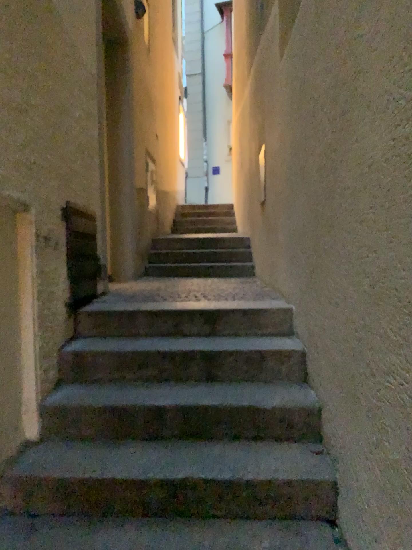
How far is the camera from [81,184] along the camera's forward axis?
3012 mm

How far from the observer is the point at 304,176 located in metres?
2.38

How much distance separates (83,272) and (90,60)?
1424mm

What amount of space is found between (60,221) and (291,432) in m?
1.60

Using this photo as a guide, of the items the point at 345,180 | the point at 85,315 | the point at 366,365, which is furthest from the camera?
the point at 85,315

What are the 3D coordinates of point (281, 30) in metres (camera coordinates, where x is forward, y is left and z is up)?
(3.06, -0.51, 1.59)

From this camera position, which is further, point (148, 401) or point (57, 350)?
point (57, 350)

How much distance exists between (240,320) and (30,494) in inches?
57.1

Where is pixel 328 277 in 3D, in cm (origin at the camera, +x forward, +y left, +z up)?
(191, -51, -3)

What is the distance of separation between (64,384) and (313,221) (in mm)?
1506

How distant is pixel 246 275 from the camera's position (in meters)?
4.95

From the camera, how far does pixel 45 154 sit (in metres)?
2.30

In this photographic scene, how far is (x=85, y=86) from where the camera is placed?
9.88ft

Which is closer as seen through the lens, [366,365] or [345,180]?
[366,365]

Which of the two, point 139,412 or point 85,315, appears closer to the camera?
point 139,412

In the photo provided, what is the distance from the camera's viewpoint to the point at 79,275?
292cm

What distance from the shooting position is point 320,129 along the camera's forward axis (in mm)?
2037

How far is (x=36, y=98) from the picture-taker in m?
2.17

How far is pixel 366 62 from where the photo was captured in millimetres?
1390

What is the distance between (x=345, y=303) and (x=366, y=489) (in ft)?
1.98

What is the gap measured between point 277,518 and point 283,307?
1.30 m

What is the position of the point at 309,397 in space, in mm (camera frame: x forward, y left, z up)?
(2191, -495, -611)

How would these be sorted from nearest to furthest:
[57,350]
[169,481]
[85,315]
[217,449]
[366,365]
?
[366,365]
[169,481]
[217,449]
[57,350]
[85,315]
